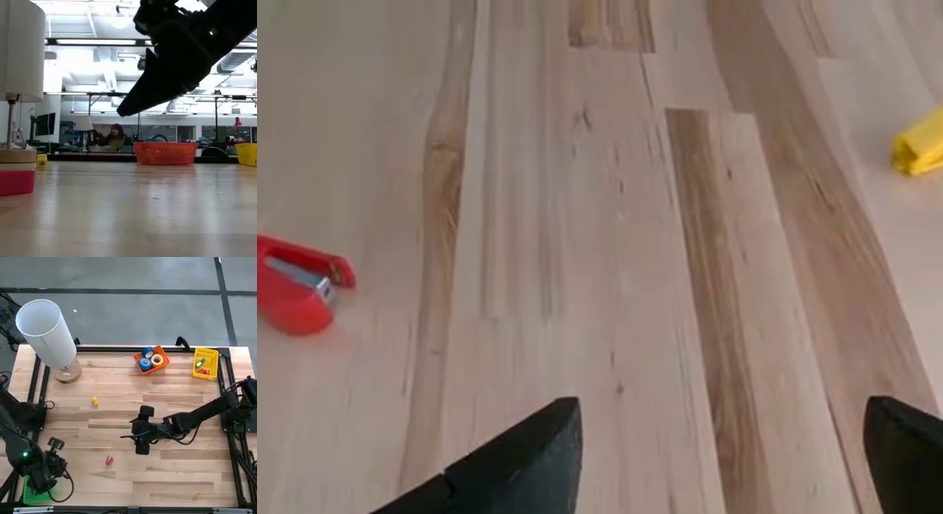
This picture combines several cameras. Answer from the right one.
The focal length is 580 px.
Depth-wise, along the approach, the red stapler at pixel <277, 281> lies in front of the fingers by 3 in.
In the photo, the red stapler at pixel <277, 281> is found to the left of the gripper.
